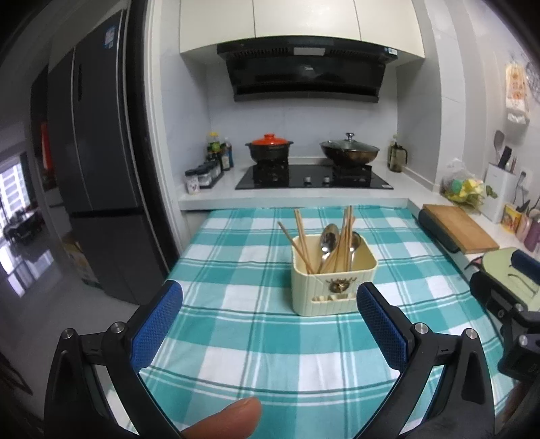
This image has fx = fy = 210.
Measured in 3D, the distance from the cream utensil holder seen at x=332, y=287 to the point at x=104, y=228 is 1.20 m.
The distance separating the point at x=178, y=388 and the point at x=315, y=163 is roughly 1.32 m.
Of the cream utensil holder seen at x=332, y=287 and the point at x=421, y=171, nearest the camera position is the cream utensil holder seen at x=332, y=287.
